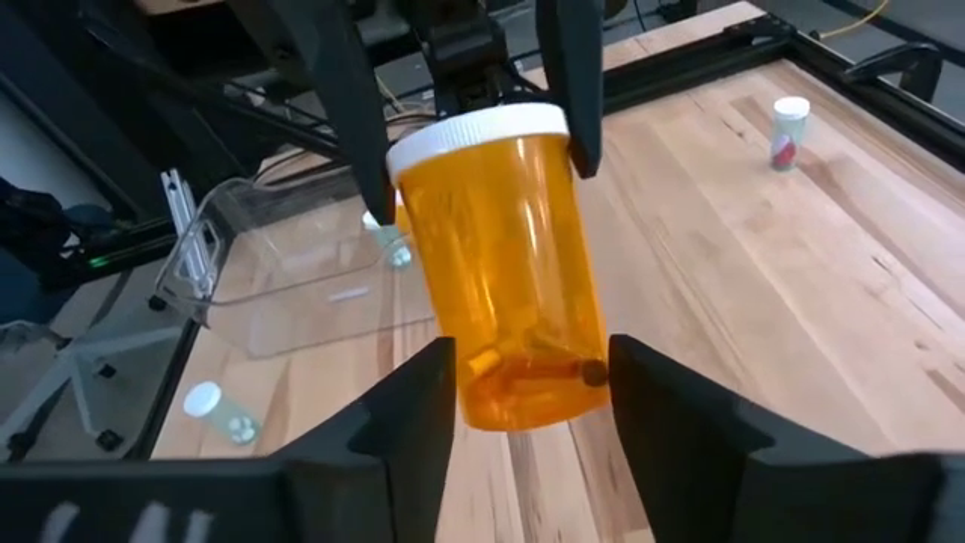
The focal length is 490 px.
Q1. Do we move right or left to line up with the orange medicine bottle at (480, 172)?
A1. Left

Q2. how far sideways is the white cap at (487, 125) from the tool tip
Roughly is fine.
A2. 1 centimetre left

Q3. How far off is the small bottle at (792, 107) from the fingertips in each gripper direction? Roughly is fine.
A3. 25 centimetres right, 4 centimetres up, 35 centimetres forward

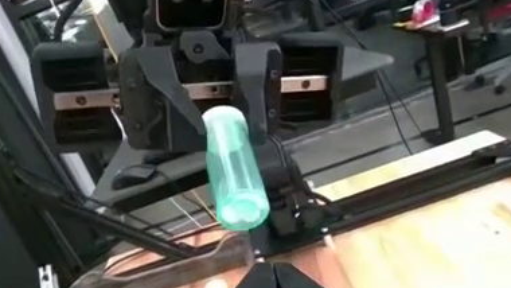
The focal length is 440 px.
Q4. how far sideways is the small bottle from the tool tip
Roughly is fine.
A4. 1 centimetre left

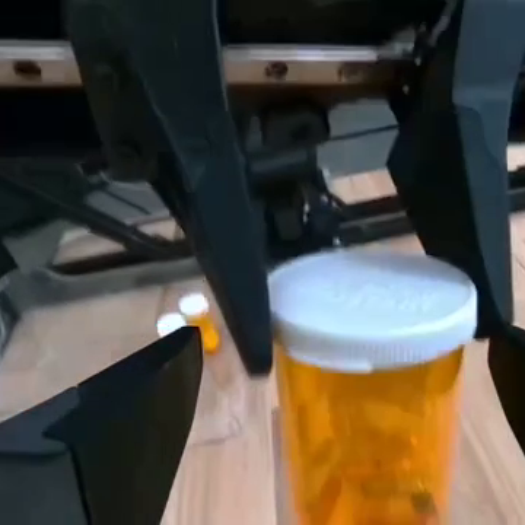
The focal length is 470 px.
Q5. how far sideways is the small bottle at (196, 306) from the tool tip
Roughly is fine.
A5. 12 centimetres left

